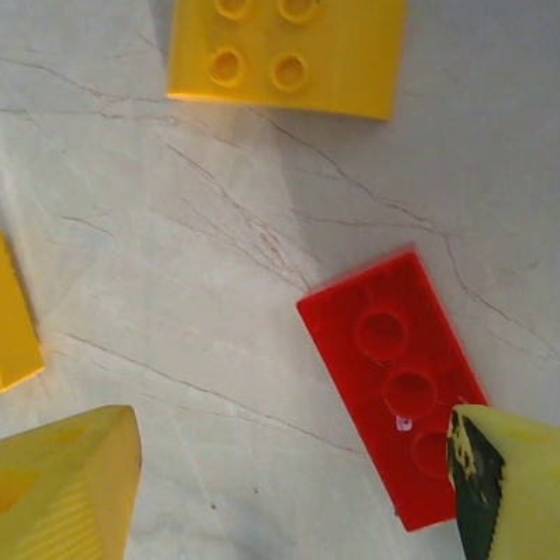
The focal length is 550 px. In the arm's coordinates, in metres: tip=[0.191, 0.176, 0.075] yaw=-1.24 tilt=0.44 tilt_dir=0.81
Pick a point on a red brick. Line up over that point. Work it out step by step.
Red brick: pixel (396, 381)
Going straight down, the gripper lands at: (328, 358)
Gap right in the picture ≈ 0.016 m
Gap up in the picture ≈ -0.006 m
Picture right, in the arm's axes = (cos(yaw), sin(yaw)) = (cos(-1.24), sin(-1.24)) = (0.325, -0.946)
Picture up, in the arm's axes = (-sin(yaw), cos(yaw)) = (0.946, 0.325)
Move = gap right × picture right + gap up × picture up = 0.016 × (0.325, -0.946) + (-0.006) × (0.946, 0.325) = (0.000, -0.017) m
Goal = tip + move = (0.191, 0.176) + (0.000, -0.017) = (0.191, 0.159) m
Length of the move = √(0.000² + (-0.017)²) = 0.017 m
Already lined up (within 0.02 m)? 0.017 < 0.02, so yes
